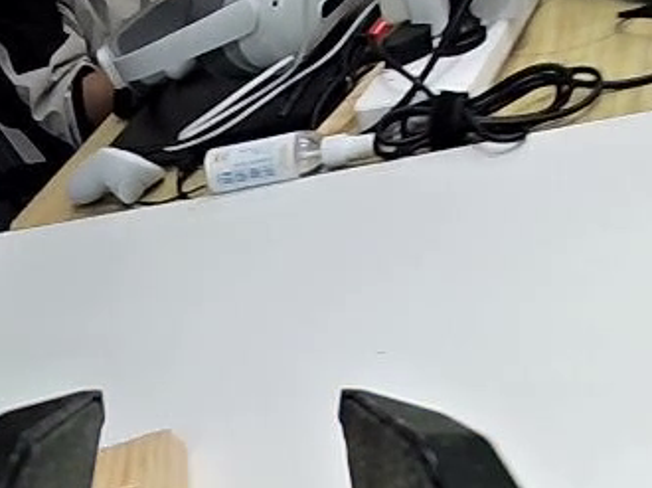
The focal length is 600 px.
Quick one: the surface at (358, 164) or the surface at (358, 467), which is farther out from the camera? the surface at (358, 164)
Need depth of the surface at (461, 479) from the camera. 6.5 cm
Camera-to-surface at (172, 267) range? 46.5 cm
